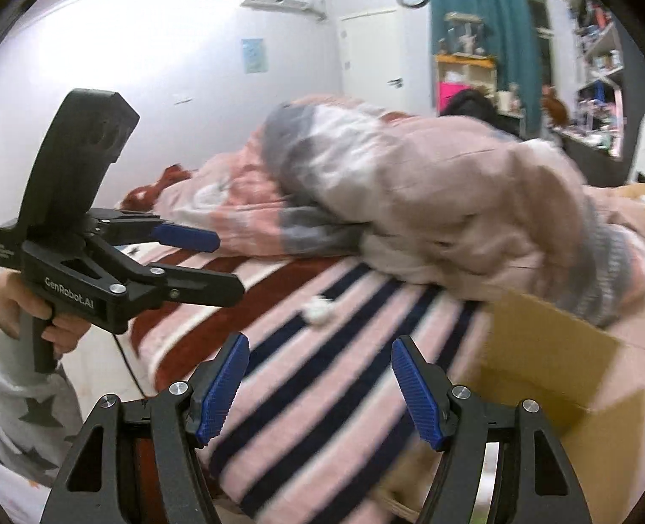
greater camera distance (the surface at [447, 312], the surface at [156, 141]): surface at [156, 141]
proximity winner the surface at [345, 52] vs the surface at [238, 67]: surface at [238, 67]
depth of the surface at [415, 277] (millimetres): 430
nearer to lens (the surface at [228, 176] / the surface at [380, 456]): surface at [380, 456]
